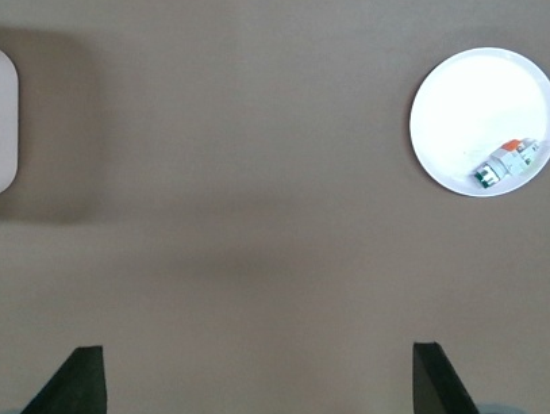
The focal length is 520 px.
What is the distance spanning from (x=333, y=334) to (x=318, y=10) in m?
0.429

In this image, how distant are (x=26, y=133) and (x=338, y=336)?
19.60 inches

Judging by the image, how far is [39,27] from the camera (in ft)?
2.181

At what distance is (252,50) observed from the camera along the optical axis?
2.137 feet

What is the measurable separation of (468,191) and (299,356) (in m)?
0.318

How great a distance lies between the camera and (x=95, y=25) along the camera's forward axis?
2.161 feet

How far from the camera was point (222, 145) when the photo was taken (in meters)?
0.680

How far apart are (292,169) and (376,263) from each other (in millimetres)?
167

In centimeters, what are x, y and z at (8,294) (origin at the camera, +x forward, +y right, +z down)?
(74.7, -36.9, 12.0)

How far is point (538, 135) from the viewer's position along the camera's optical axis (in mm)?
639

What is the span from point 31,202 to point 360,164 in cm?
44.3

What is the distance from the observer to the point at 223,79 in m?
0.662

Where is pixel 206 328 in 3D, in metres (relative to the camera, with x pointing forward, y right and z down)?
(0.736, -0.094, 0.164)

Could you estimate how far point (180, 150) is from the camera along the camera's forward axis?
686 millimetres

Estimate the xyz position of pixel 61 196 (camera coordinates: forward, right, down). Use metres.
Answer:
(0.711, -0.286, -0.015)

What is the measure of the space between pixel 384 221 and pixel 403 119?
134 mm

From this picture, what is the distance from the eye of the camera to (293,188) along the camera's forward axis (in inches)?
26.99

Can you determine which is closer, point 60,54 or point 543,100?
point 543,100

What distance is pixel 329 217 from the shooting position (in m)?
0.690

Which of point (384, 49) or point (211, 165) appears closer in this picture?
point (384, 49)

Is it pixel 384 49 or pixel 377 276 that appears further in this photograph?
pixel 377 276
